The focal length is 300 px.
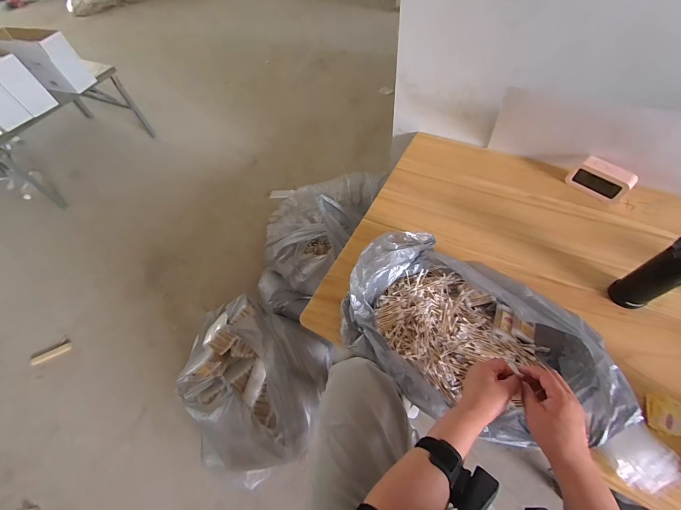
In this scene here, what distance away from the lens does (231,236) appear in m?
1.559

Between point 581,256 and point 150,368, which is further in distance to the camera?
point 150,368

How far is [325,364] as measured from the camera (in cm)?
103.5

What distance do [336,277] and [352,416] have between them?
0.341 metres

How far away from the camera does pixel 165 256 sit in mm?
1432

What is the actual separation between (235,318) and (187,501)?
652 millimetres

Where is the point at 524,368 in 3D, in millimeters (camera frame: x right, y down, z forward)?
(296, 184, 487)

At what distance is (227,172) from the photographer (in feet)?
5.941

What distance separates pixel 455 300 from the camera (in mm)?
694

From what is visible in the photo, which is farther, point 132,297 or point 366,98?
point 366,98

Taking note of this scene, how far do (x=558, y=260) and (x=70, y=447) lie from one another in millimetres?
1677

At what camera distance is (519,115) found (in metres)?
1.024

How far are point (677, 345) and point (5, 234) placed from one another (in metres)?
2.533

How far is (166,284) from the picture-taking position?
133.9 centimetres

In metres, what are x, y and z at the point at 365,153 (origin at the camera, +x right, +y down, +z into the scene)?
(0.150, -0.623, 1.852)

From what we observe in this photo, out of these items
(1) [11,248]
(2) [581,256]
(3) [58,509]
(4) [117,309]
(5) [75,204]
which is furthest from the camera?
(5) [75,204]

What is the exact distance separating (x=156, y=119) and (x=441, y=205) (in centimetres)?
201.9

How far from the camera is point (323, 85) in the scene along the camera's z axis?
2205 millimetres

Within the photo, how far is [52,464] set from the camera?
3.424ft

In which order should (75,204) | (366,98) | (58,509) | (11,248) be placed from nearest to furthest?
(58,509) < (11,248) < (75,204) < (366,98)

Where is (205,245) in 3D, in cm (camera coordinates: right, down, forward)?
(-67.9, -5.0, 152.0)

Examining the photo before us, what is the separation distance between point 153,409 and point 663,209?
1727mm

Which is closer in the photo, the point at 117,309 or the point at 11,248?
the point at 117,309
